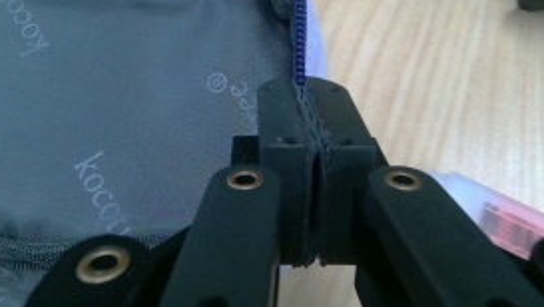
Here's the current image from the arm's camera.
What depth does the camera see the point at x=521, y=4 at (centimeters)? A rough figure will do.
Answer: 17 cm
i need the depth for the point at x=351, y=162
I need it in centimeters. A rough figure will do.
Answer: 8 cm
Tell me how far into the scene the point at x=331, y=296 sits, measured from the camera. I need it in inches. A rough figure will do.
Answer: 5 in
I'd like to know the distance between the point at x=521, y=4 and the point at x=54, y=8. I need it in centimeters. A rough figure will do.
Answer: 18 cm
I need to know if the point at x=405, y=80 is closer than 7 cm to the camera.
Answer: no
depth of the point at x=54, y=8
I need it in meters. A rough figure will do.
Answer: 0.15 m
